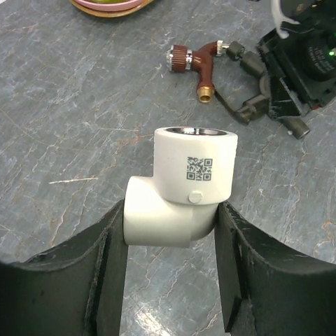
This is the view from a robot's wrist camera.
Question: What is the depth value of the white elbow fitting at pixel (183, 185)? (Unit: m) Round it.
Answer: 0.11 m

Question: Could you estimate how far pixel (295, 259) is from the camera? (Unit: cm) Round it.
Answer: 7 cm

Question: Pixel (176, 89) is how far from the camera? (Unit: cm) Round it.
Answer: 42 cm

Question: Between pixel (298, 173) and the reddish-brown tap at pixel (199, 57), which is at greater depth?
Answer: The reddish-brown tap at pixel (199, 57)

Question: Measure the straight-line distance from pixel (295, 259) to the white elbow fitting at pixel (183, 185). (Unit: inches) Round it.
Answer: 2 in

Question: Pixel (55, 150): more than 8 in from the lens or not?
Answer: Yes

